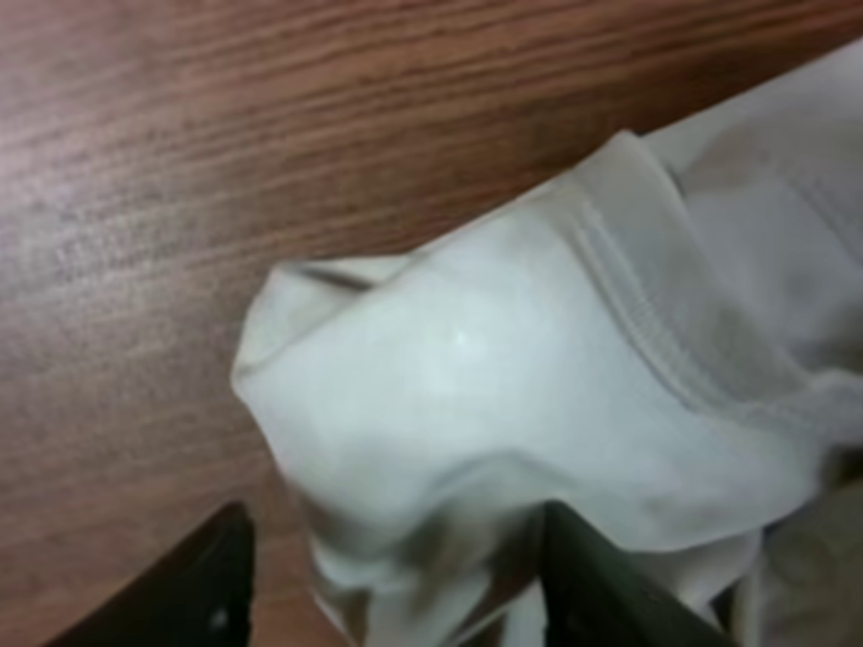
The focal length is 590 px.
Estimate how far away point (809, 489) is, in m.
0.10
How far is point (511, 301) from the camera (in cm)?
10.1
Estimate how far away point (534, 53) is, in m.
0.12
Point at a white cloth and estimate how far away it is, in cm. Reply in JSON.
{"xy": [691, 322], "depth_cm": 9.8}
